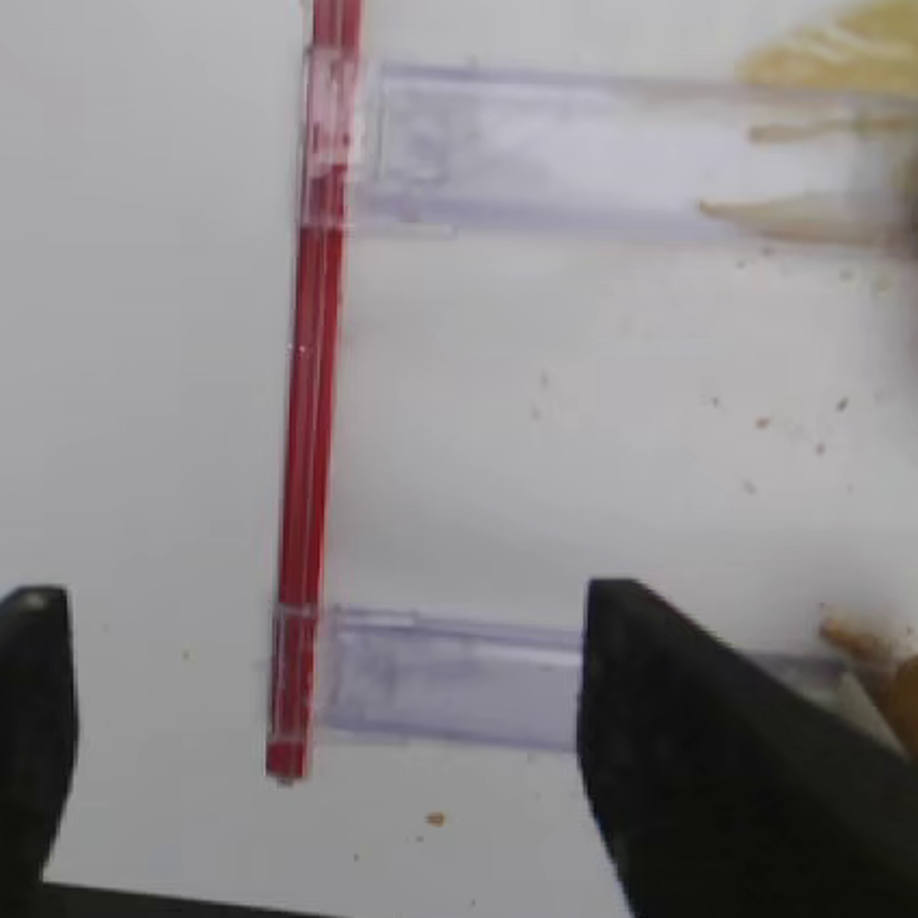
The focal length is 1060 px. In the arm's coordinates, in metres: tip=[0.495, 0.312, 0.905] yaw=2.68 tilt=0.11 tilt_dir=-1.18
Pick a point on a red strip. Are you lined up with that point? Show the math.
Red strip: at (342, 27)
Going straight down, the gripper lands at: (366, 359)
Offset right in the image ~ -0.005 m
Offset up in the image ~ 0.073 m
Image right, in the arm's axes = (cos(yaw), sin(yaw)) = (cos(2.68), sin(2.68)) = (-0.895, 0.445)
Image up, in the arm's axes = (-sin(yaw), cos(yaw)) = (-0.445, -0.895)
Move = offset right * image right + offset up * image up = -0.005 * (-0.895, 0.445) + 0.073 * (-0.445, -0.895) = (-0.028, -0.068) m
Goal = tip + move = (0.495, 0.312) + (-0.028, -0.068) = (0.467, 0.244) m
Length of the move = sqrt((-0.028)**2 + (-0.068)**2) = 0.074 m
Lined up (within 0.02 m)? 0.074 >= 0.02, so no
